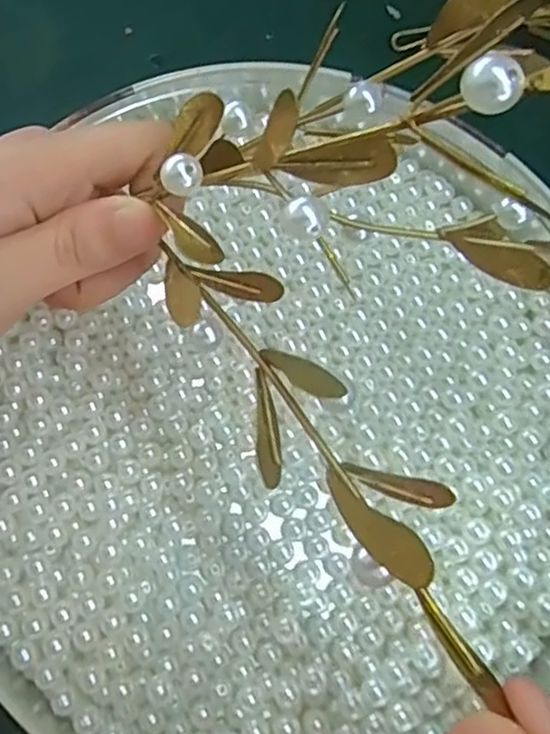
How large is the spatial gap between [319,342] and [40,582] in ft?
0.471

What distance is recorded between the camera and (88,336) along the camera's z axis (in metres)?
0.296

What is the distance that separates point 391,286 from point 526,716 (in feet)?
0.643

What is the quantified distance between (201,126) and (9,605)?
7.59 inches

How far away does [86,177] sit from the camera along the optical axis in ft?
0.633

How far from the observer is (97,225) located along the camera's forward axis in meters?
0.187

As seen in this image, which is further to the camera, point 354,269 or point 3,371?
point 354,269

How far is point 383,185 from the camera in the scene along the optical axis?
0.332m

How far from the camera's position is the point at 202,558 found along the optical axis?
292 mm

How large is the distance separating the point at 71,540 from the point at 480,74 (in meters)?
0.224

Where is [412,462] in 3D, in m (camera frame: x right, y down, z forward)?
(0.053, 0.035, 0.310)

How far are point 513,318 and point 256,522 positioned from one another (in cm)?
14.0

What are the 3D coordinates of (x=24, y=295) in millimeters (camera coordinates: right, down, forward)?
(-69, -20, 193)

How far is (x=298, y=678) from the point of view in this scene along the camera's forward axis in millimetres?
285

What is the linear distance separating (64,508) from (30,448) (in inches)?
1.03

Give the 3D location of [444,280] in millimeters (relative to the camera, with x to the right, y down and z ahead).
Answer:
(72, -40, 326)

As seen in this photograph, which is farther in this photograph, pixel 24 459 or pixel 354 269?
pixel 354 269

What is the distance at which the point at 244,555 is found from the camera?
29.5 centimetres

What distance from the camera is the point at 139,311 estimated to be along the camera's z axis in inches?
11.96

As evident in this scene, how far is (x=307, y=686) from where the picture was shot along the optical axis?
0.931ft

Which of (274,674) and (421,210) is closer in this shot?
(274,674)
